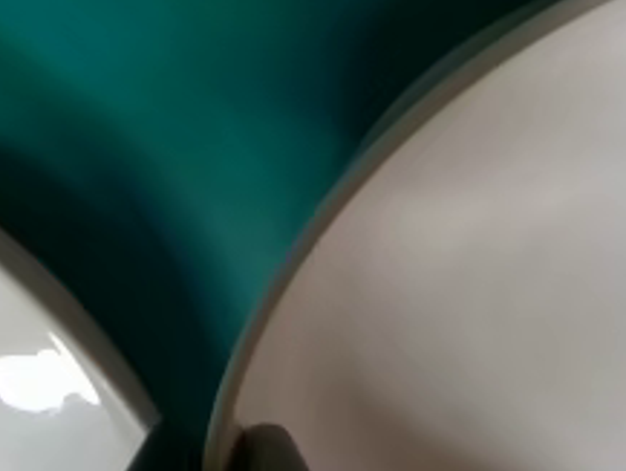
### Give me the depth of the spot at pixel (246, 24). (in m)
about 0.124 meters

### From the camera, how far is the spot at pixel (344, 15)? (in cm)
about 12.3 centimeters

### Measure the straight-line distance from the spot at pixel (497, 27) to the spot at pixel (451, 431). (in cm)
about 5.5 centimeters

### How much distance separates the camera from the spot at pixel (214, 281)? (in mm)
about 141 millimeters

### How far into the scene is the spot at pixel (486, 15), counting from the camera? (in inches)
about 4.7 inches

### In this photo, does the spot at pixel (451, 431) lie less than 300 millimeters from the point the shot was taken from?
yep

